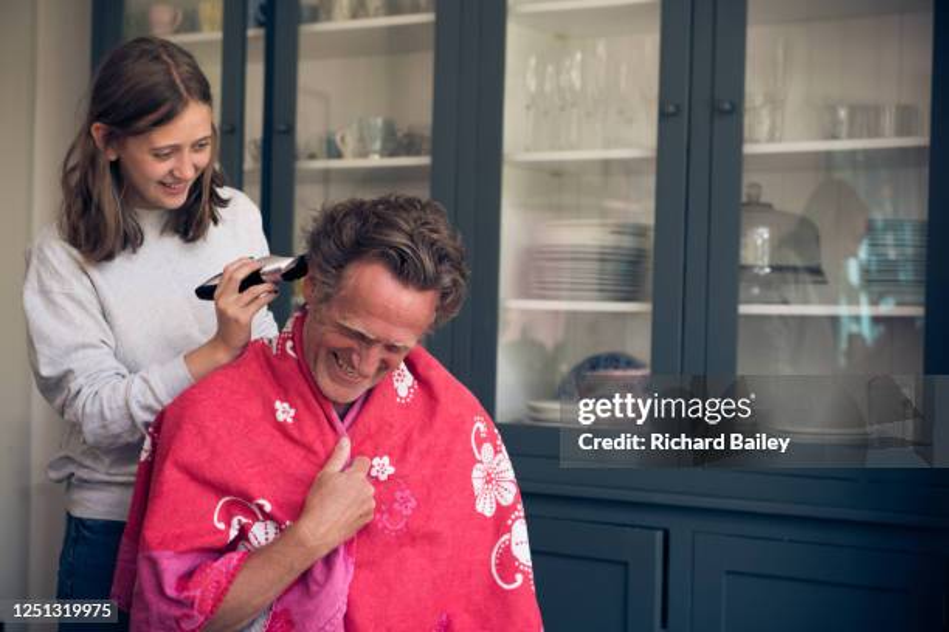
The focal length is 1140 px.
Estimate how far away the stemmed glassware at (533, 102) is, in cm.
287.7
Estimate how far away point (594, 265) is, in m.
2.824
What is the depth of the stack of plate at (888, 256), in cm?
250.0
